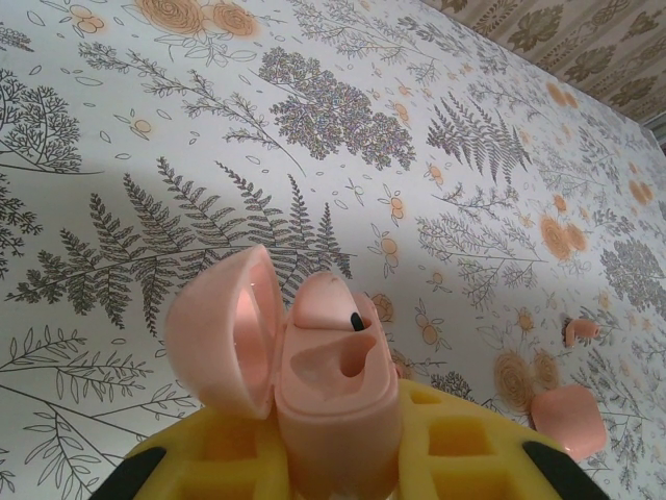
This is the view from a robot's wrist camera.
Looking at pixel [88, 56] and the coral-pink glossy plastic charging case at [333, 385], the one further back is pixel [88, 56].
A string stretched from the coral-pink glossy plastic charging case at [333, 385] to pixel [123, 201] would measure 6.2 in.
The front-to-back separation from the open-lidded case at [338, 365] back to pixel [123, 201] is 4.4 in.
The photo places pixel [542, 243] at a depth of 14.6 in.
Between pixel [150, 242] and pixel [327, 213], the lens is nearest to pixel [150, 242].
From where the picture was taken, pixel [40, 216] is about 6.5 in away.
